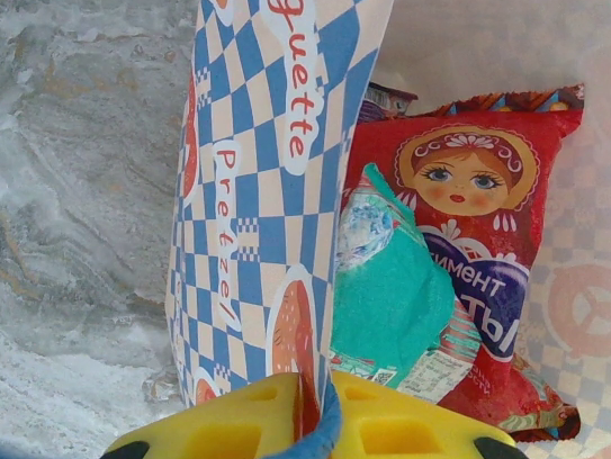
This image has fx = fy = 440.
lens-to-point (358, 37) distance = 8 centimetres
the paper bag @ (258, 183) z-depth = 12 centimetres
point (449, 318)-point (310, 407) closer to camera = Point (310, 407)
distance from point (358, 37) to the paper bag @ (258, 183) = 5 centimetres
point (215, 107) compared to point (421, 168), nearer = Point (215, 107)
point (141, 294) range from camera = 30 centimetres
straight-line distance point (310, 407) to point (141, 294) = 25 centimetres
